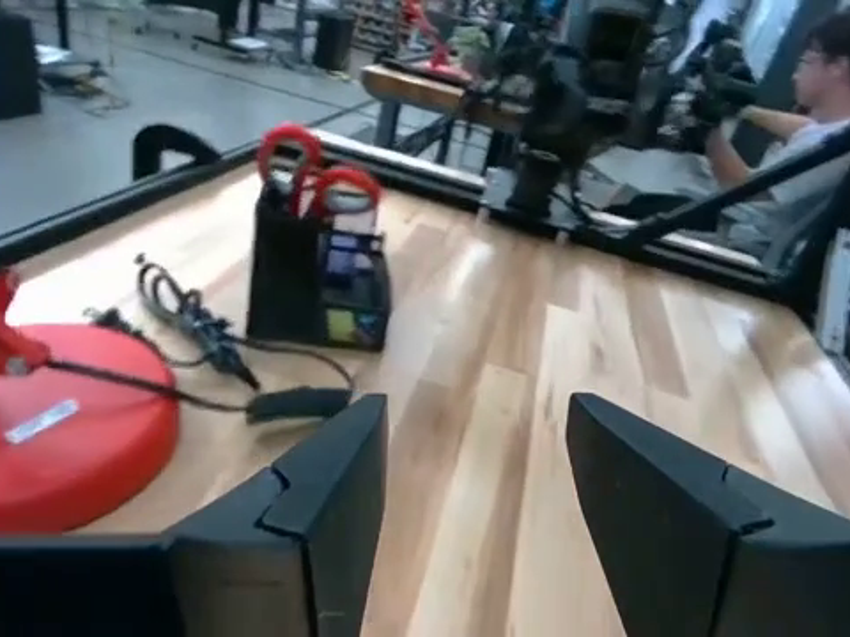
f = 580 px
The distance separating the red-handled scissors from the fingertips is 11.4 inches.
